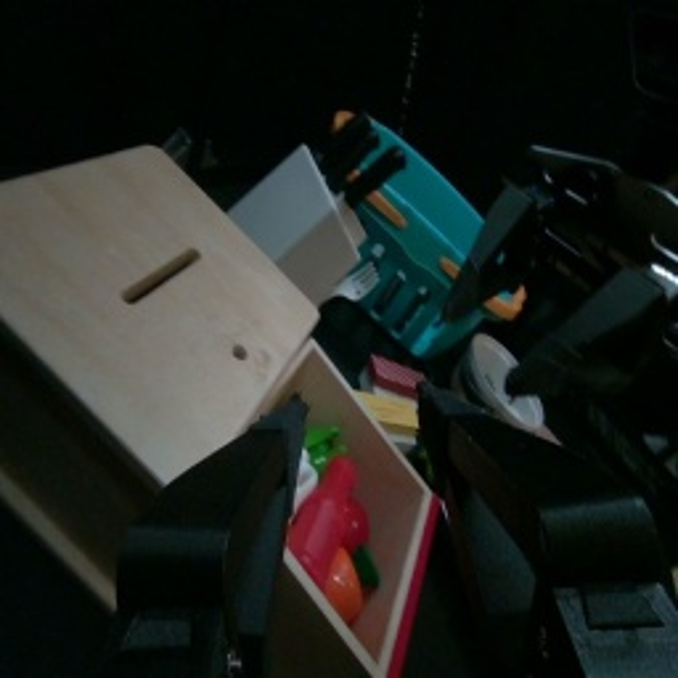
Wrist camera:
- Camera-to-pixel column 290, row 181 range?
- Approximately 0.357 m.
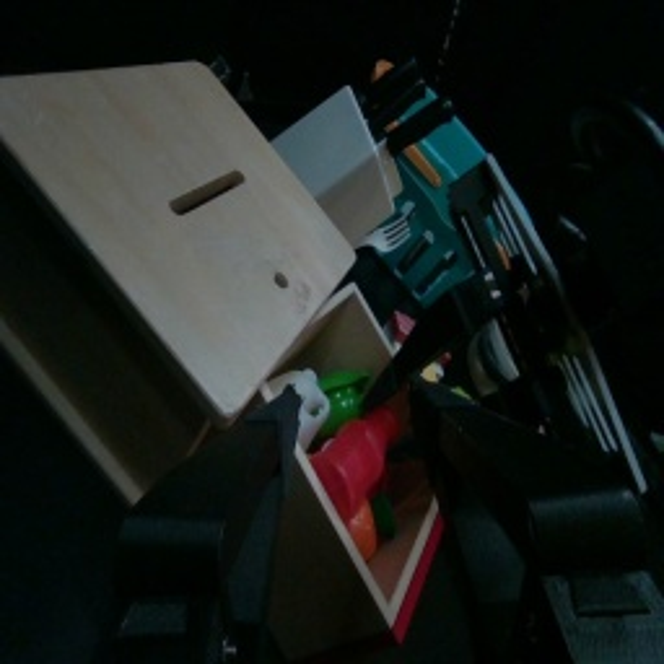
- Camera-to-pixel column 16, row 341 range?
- Approximately 0.201 m.
